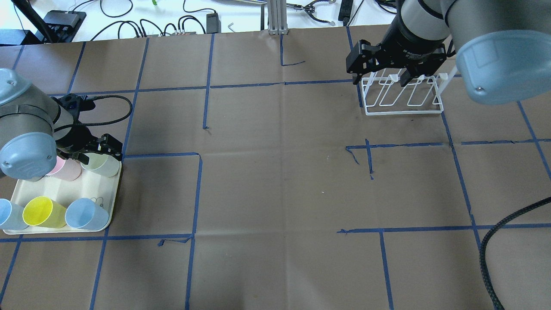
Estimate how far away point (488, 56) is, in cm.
26.0
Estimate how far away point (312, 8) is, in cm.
121.2
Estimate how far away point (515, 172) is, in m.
0.82
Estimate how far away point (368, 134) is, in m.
0.89
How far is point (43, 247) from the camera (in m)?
0.80
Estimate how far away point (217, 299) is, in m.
0.73
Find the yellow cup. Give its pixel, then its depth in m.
(39, 211), 0.801 m
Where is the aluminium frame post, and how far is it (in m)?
(277, 13), 0.993 m
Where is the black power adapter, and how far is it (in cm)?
(214, 24), 119.8 cm
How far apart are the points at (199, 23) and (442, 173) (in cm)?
103.1
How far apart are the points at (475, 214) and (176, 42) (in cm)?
108.4
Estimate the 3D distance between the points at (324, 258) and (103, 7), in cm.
136.4
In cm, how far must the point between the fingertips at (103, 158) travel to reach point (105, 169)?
4.6
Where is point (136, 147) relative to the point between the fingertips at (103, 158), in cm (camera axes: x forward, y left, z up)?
11.4, -3.3, 3.4
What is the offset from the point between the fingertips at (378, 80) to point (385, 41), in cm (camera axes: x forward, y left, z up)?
-12.3, 3.1, 2.6
